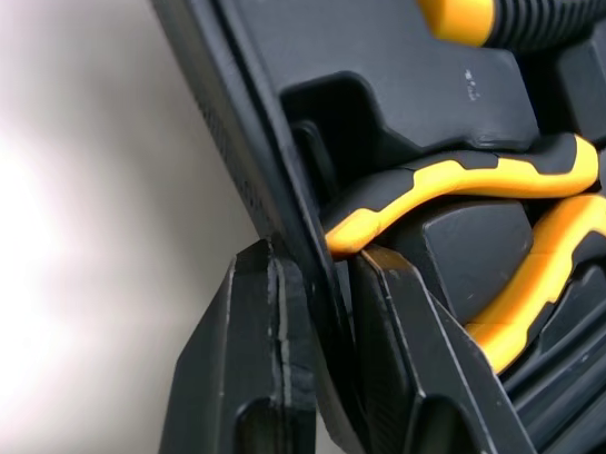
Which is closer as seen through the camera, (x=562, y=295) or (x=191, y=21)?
(x=191, y=21)

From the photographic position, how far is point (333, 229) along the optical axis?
0.084 metres

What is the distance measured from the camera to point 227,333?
6.2 cm

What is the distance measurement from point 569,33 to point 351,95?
78mm

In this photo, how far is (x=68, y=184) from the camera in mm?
108

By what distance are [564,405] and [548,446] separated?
0.45 inches

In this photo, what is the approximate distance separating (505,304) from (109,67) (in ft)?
0.396

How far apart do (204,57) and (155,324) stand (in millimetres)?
62

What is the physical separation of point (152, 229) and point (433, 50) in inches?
3.12

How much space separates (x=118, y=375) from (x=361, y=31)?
9.2 cm

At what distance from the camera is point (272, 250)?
80 mm

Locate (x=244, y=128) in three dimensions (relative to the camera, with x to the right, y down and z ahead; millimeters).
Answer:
(-10, -16, 71)

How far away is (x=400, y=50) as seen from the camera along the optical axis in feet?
0.313

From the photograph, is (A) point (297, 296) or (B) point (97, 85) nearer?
(A) point (297, 296)

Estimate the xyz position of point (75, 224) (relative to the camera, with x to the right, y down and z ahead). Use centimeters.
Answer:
(-5.6, -0.1, 10.5)

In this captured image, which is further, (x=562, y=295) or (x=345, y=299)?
(x=562, y=295)

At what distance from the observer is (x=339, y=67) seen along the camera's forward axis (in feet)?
0.286

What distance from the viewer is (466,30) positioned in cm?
10.4

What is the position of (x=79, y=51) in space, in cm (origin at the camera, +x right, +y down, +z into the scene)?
(-6.1, -4.8, 11.8)

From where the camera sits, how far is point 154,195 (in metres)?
0.111

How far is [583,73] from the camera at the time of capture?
0.419 ft
